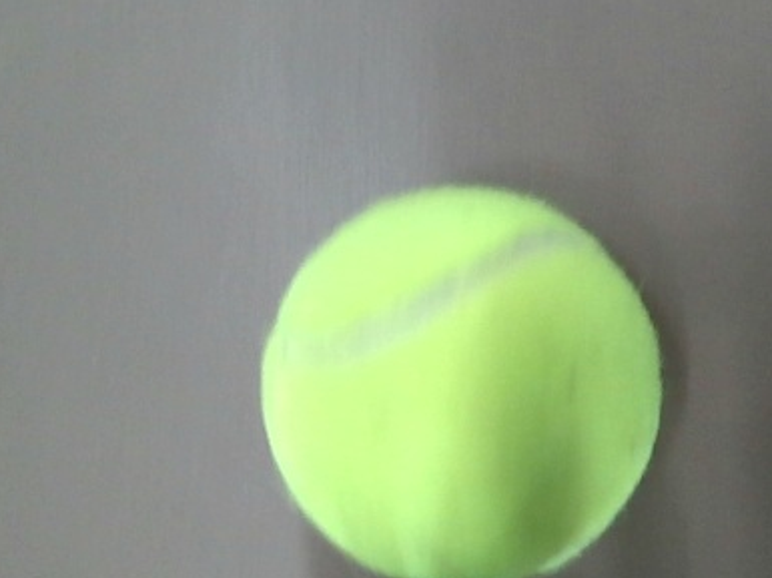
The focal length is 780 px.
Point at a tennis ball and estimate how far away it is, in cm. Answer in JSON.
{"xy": [462, 380], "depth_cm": 12.8}
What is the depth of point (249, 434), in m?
0.17
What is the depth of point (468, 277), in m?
0.13
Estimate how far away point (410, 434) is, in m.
0.13
